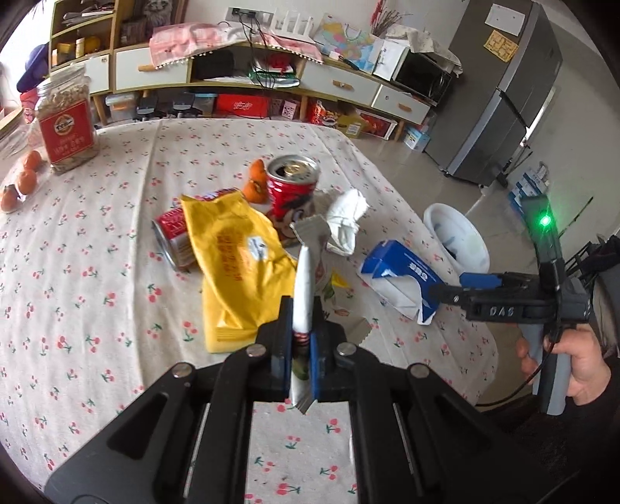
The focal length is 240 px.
Check the length of the crumpled white tissue. In millimetres, please. Answer in JSON.
Answer: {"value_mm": 68}
Which of the white snack wrapper or the crumpled white tissue is the shorter distance from the camera? Answer in JSON.
Answer: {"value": "white snack wrapper"}
How far is the yellow bag from me, looking through this camera, in millimetres? Answer in JSON.
Answer: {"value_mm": 166}
